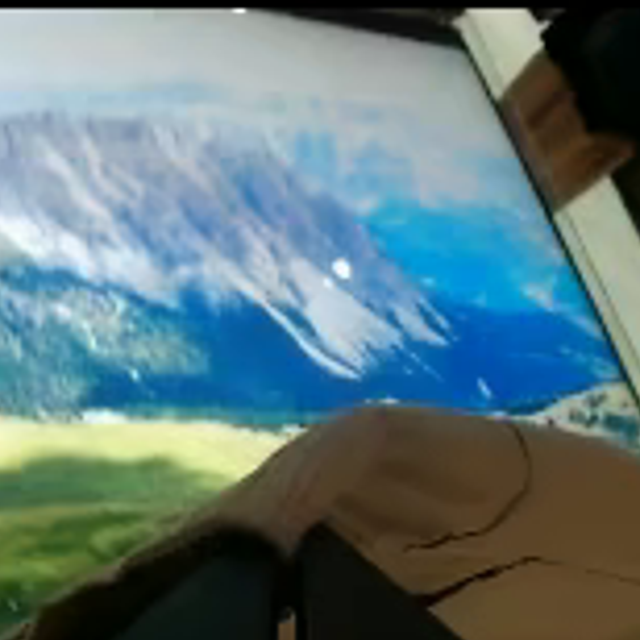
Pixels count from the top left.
Q: How far back from the lens is the surface at column 563, row 417 (cm)? Answer in a sentence.
A: I'd say 109.3 cm.
Q: Are the camera and the surface at column 513, row 247 more than 260 cm apart? (yes/no)
A: No
Q: Estimate depth: the surface at column 500, row 371. [cm] Tell me briefly.
A: 107.7 cm, roughly.
Q: How far does the camera sit from the surface at column 363, row 85 (cm)? Tell me briefly.
A: Estimated at 124.3 cm.
Q: Which is closer to the camera if you compare the surface at column 238, row 60 and the surface at column 592, row 214? Reply in plain English.
A: The surface at column 238, row 60, by the look of it.
Q: How far away does the surface at column 118, row 89 sit from the point where this was shot (cm)? Tell me briefly.
A: Close to 100.9 cm.
